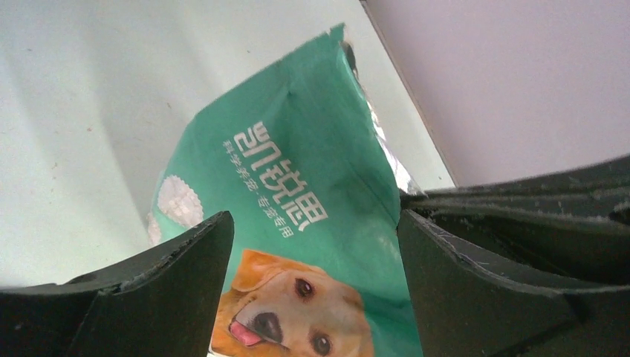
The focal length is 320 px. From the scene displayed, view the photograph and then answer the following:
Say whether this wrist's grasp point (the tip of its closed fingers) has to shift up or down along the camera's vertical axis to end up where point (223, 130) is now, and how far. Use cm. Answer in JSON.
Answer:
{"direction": "up", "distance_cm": 4.3}

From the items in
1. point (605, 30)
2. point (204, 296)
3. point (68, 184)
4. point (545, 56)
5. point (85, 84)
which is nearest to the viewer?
point (204, 296)

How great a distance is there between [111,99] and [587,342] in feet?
1.694

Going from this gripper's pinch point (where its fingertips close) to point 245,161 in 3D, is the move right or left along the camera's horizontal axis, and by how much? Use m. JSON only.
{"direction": "left", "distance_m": 0.034}

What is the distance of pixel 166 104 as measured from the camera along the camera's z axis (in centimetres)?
46.1

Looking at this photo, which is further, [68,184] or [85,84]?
[85,84]

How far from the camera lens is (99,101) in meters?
0.423

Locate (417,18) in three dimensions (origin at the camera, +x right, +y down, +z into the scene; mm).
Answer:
(224, -355, 707)

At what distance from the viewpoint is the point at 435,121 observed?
2.451 feet

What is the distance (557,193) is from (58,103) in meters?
0.516

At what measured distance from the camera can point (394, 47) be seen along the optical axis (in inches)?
30.58

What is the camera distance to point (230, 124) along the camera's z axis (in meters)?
0.154

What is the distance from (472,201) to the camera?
13.2 cm

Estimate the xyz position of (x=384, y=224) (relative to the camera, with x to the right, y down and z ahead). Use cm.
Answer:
(3.3, 2.2, 15.5)

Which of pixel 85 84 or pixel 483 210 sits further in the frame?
pixel 85 84

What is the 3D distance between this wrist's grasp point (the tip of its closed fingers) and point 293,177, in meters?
0.024

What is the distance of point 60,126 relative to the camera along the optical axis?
395mm

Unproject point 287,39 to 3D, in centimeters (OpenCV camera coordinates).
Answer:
(-5.5, -26.1, 59.6)

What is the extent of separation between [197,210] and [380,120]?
50.1 cm

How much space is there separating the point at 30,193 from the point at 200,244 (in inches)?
15.12

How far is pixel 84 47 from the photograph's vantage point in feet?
1.426

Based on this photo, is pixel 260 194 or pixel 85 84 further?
pixel 85 84

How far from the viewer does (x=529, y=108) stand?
1.922 ft

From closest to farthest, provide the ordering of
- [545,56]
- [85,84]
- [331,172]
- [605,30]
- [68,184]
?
1. [331,172]
2. [68,184]
3. [85,84]
4. [605,30]
5. [545,56]

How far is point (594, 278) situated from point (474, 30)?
25.19 inches

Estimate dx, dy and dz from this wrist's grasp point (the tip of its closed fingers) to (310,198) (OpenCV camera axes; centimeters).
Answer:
(-0.2, -0.9, 1.1)

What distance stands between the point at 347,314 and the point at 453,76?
0.640 m
